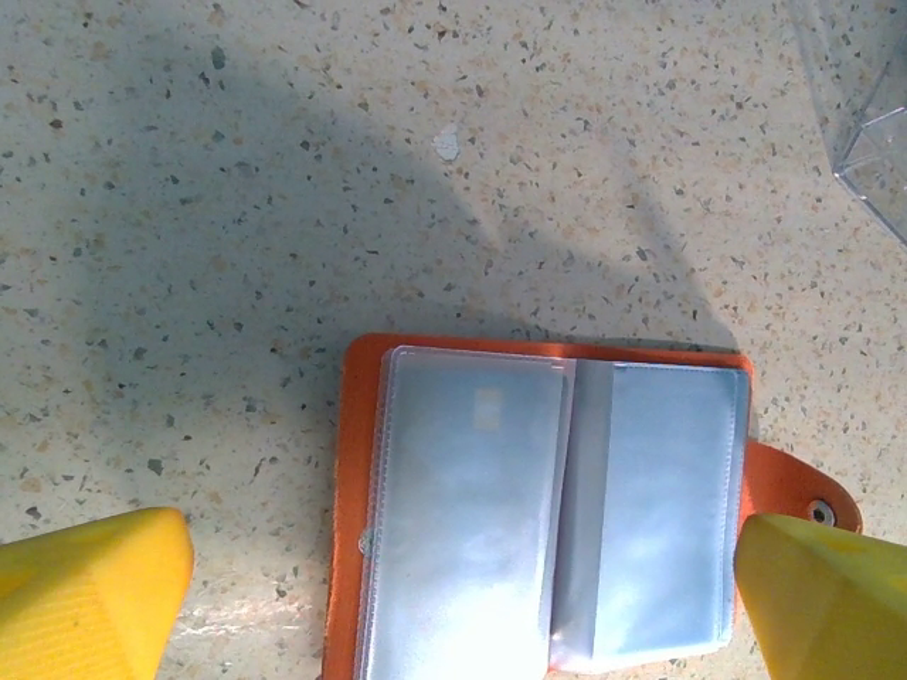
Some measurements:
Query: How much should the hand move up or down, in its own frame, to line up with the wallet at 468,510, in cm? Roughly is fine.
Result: The TCP, moving up or down in the gripper's frame to center on the wallet at 468,510, needs to go 3 cm down.
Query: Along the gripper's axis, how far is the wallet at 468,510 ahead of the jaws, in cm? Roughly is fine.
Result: The forward distance from the fingertips along the approach axis to the wallet at 468,510 is 4 cm.
